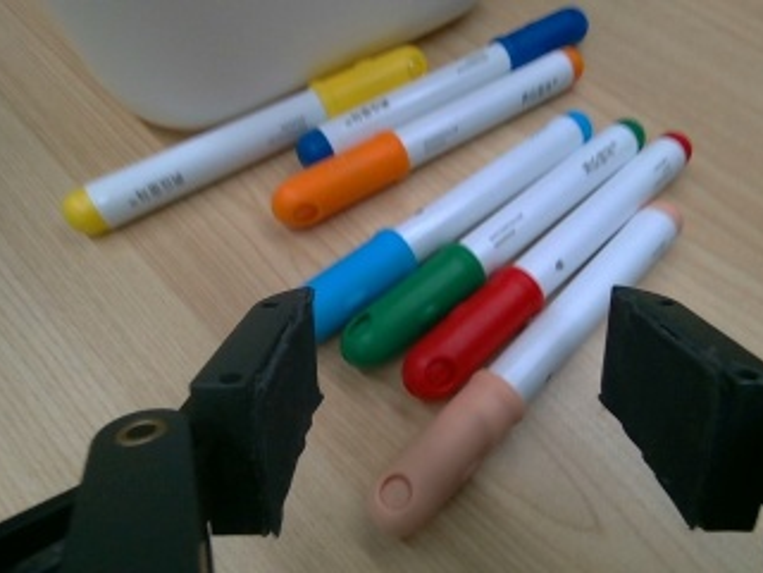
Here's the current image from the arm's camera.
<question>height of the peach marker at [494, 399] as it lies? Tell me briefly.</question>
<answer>I'd say 0.016 m.</answer>
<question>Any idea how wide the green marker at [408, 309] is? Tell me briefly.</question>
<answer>Somewhere near 0.013 m.</answer>
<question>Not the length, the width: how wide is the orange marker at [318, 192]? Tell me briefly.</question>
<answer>Something like 0.014 m.</answer>
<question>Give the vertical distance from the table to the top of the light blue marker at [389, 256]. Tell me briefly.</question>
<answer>It reaches 0.016 m.</answer>
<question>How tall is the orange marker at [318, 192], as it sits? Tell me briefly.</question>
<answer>Its top is 0.016 m up.</answer>
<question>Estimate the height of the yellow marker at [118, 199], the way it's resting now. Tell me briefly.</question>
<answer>It's 0.016 m tall.</answer>
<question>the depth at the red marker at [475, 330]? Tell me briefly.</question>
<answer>That's 0.143 m.</answer>
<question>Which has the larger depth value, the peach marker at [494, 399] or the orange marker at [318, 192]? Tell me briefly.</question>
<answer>The orange marker.</answer>
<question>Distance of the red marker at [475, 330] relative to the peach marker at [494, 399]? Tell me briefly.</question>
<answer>About 0.019 m.</answer>
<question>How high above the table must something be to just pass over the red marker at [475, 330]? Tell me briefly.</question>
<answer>Its top is 0.017 m up.</answer>
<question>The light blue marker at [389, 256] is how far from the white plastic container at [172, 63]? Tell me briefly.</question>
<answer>Just about 0.087 m.</answer>
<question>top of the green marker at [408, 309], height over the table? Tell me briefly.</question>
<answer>Its top is 0.016 m up.</answer>
